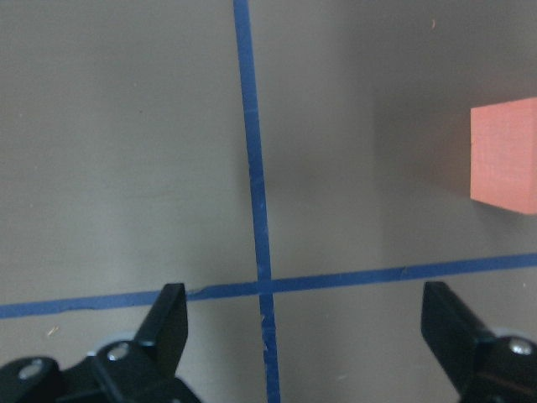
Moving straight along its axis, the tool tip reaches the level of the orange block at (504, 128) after 9.3 centimeters.
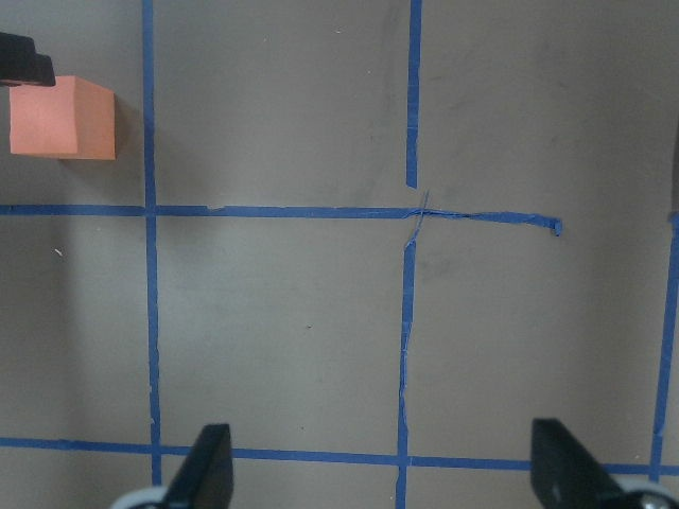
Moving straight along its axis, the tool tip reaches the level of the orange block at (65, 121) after 25.7 centimeters.
